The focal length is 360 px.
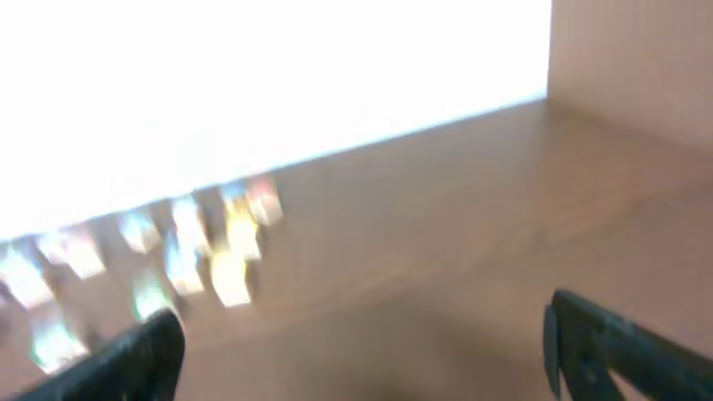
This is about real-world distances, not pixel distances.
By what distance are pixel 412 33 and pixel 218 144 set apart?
36.7cm

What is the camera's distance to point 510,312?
0.314 m

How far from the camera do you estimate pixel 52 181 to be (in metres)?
0.555

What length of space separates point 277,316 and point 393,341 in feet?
0.381

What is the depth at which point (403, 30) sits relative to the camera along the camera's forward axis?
0.585 m

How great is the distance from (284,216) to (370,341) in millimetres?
243

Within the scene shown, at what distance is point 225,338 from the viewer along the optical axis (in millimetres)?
337

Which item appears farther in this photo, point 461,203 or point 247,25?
point 247,25

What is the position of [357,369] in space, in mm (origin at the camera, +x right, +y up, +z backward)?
(3, -137, -290)

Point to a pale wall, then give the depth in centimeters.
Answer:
[635, 56], 53.7 centimeters

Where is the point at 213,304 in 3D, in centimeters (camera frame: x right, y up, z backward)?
(-14.6, -11.0, -37.6)

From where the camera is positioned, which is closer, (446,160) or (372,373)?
(372,373)

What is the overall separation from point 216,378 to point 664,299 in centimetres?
38.4

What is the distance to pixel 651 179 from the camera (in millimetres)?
447

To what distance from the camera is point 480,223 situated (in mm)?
429

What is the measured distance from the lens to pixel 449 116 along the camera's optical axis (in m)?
0.685

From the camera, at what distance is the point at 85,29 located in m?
0.477

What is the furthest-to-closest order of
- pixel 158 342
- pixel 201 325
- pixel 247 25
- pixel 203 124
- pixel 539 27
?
pixel 539 27
pixel 203 124
pixel 247 25
pixel 201 325
pixel 158 342
